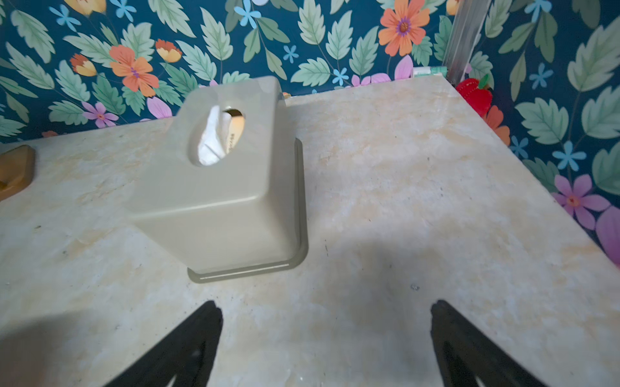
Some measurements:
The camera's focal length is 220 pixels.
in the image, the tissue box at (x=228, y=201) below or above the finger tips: above
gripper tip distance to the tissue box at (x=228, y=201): 4 inches
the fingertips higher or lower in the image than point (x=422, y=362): higher
